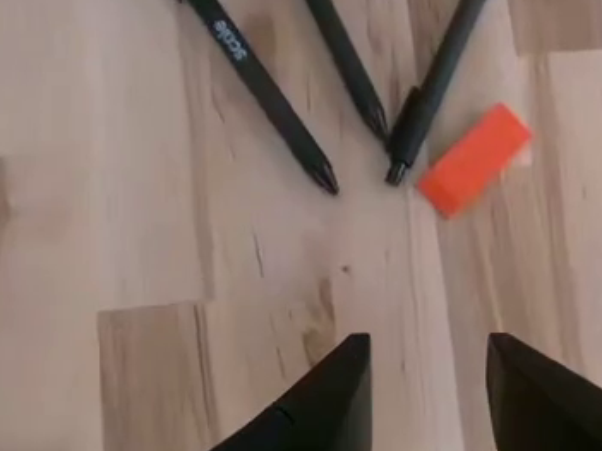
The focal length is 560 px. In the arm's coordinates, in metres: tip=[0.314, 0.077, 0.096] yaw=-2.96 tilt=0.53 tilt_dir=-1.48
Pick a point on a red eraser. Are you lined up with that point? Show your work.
Red eraser: pixel (470, 165)
Spot straight below the gripper: (399, 352)
Offset right in the picture ≈ 0.027 m
Offset up in the picture ≈ 0.072 m
Picture right, in the arm's axes = (cos(yaw), sin(yaw)) = (cos(-2.96), sin(-2.96)) = (-0.984, -0.181)
Picture up, in the arm's axes = (-sin(yaw), cos(yaw)) = (0.181, -0.984)
Move = offset right × picture right + offset up × picture up = 0.027 × (-0.984, -0.181) + 0.072 × (0.181, -0.984) = (-0.014, -0.076) m
New position = tip + move = (0.314, 0.077) + (-0.014, -0.076) = (0.300, 0.001) m
Length of the move = √((-0.014)² + (-0.076)²) = 0.077 m
Lined up (within 0.02 m)? 0.077 ≥ 0.02, so no
